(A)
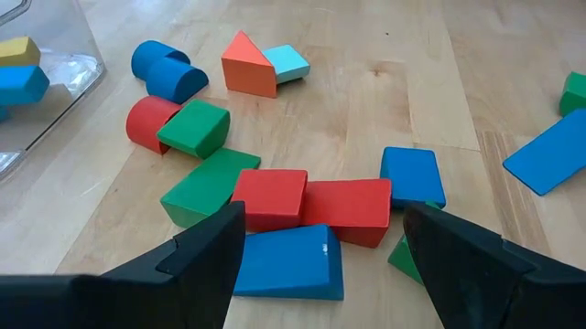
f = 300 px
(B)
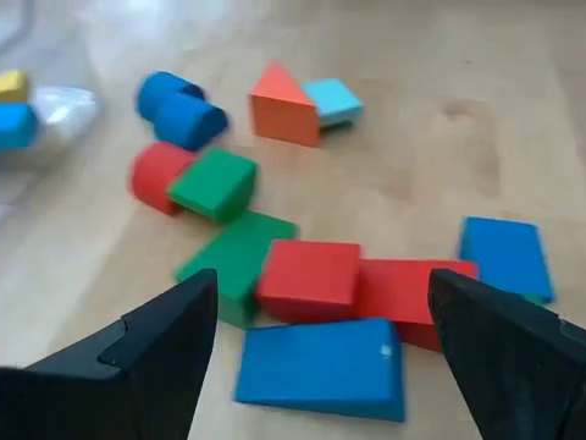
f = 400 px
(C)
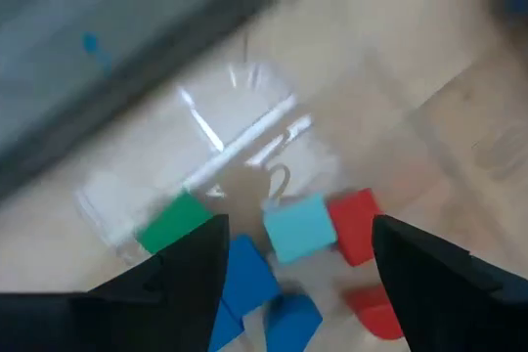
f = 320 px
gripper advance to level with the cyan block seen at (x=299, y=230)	3 inches
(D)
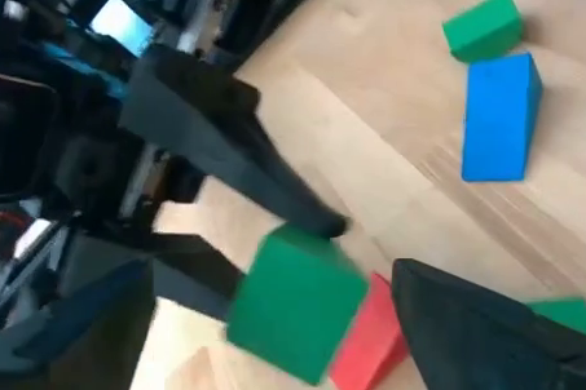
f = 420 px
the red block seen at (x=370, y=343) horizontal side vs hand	right
